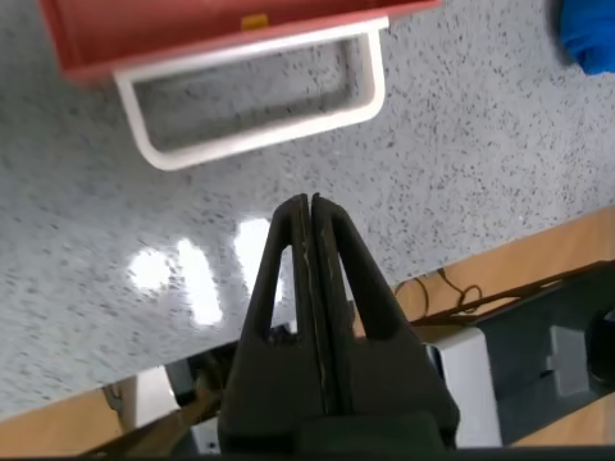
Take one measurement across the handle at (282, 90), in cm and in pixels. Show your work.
Physical size ≈ 14.7 cm
Edges: (130, 124), (381, 69)
Size in pixels = sqrt((381 - 130)^2 + (124 - 69)^2) = 257 px
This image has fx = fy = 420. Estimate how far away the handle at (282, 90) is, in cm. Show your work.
Depth = focal length * physical size / size in pixels = 420 * 14.7 / 257 = 24.0 cm
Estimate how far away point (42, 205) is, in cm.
23.8
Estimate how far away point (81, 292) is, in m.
0.255
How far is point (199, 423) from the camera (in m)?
0.353
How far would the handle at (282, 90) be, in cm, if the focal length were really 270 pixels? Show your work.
Depth = focal length * physical size / size in pixels = 270 * 14.7 / 257 = 15.4 cm
